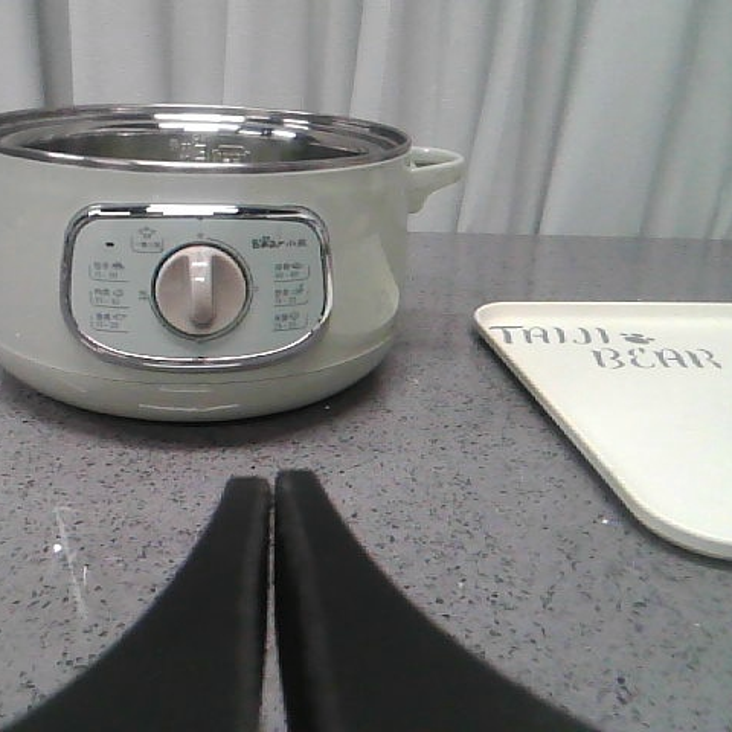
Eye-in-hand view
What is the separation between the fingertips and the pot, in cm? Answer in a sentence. The straight-line distance between the gripper tips and the pot is 21.0 cm.
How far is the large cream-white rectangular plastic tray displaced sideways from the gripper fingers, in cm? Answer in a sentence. For the fingers to line up with the large cream-white rectangular plastic tray, the hand should shift 23.0 cm to the right.
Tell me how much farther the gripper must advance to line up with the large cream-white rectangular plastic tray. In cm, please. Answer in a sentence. The gripper's remaining advance to be level with the large cream-white rectangular plastic tray is 29.0 cm.
